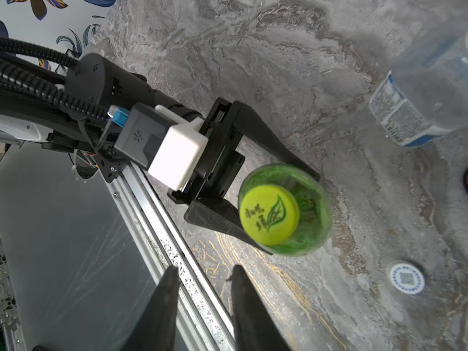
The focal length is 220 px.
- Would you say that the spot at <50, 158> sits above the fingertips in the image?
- Yes.
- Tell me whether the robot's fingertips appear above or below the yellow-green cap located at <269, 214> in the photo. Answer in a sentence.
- In the photo, the robot's fingertips are below the yellow-green cap located at <269, 214>.
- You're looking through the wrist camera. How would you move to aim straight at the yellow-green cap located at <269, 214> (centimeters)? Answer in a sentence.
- The alignment correction needed for the yellow-green cap located at <269, 214> in the gripper's frame is 3.2 centimetres to the right and 1.2 centimetres up.
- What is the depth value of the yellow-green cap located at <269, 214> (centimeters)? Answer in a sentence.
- The z-distance from the camera to the yellow-green cap located at <269, 214> is 11.2 centimetres.
